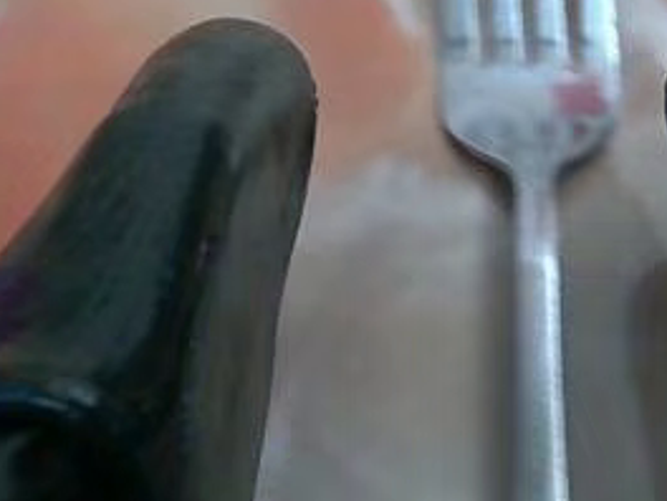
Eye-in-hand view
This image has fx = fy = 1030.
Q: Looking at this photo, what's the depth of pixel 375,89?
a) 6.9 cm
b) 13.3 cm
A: b) 13.3 cm
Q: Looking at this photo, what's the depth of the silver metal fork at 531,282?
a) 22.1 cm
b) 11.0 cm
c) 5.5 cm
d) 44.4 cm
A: b) 11.0 cm
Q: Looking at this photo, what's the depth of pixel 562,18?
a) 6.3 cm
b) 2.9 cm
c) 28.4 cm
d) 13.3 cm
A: d) 13.3 cm
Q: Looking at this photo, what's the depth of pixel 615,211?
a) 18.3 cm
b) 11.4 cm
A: b) 11.4 cm
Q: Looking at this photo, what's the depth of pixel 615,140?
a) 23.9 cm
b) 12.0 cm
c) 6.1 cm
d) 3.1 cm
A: b) 12.0 cm
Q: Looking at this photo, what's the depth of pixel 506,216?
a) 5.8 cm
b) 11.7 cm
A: b) 11.7 cm
